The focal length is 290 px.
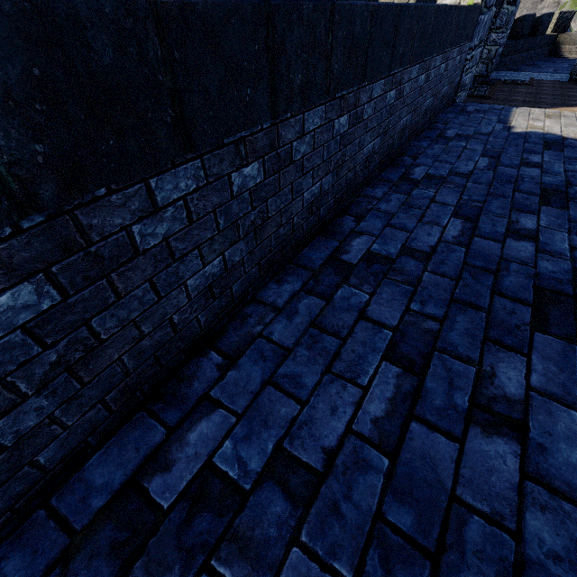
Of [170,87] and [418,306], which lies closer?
[170,87]

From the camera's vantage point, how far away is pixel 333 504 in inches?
52.2

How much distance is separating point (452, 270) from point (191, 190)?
2.18 meters

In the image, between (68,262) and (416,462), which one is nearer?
(68,262)

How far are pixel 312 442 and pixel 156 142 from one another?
1614mm

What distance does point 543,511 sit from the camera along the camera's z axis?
1.28 metres

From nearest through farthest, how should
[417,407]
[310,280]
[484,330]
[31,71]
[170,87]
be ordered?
[31,71] → [170,87] → [417,407] → [484,330] → [310,280]

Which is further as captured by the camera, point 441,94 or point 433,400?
point 441,94

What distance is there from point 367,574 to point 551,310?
217cm

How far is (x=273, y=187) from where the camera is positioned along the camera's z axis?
81.0 inches

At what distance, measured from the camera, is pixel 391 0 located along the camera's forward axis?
185 inches

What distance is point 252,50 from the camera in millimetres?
1470

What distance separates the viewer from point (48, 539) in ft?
4.12

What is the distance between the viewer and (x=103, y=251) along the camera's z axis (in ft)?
3.95

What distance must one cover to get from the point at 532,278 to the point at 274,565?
269 centimetres

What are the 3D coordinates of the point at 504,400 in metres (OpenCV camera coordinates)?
(1.25, 0.65, 1.67)

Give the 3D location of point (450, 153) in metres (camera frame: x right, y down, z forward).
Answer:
(2.53, -2.10, 4.50)

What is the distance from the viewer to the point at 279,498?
4.45ft

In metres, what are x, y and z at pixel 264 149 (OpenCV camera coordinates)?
(-0.15, -0.88, 1.83)

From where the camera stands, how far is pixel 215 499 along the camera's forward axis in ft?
4.48

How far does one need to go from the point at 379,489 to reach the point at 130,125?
1894mm

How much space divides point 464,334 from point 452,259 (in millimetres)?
877

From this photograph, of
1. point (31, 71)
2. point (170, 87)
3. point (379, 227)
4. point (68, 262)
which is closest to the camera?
point (31, 71)
